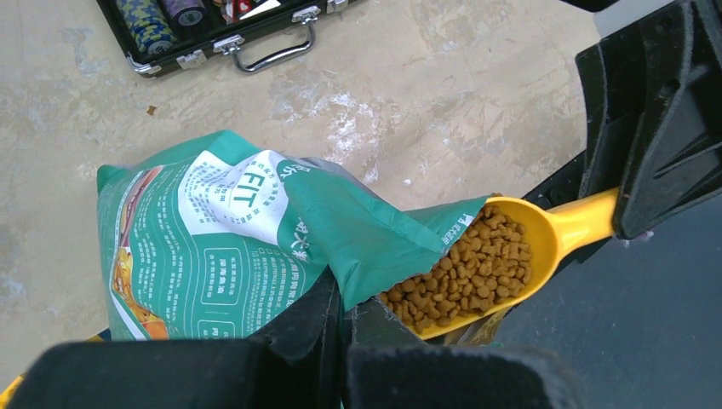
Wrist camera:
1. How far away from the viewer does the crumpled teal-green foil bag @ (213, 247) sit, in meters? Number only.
0.168
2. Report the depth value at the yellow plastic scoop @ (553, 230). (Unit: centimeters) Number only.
18.9
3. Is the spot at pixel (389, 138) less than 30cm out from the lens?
Nope.
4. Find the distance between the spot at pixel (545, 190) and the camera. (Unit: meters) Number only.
0.508
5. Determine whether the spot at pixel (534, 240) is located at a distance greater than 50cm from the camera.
Nope.
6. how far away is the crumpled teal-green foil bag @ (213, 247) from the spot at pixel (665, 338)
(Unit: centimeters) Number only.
65.3
